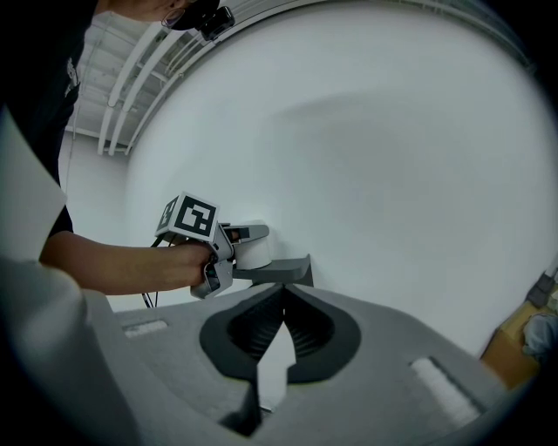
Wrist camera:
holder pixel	(287, 273)
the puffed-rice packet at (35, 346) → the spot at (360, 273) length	not in view
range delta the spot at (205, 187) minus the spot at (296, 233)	113 mm
